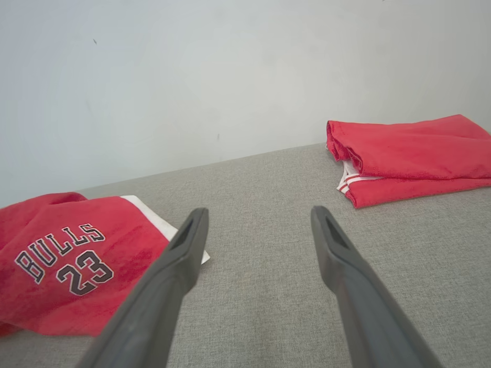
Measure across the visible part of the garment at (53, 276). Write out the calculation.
True span ≈ 12.8 cm
Opposite edges: (51, 194), (56, 334)
Span in pixels = √((56 − 51)² + (334 − 194)²) = 140 px
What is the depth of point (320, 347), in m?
0.178
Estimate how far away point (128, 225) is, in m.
0.224
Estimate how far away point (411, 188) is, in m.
0.273
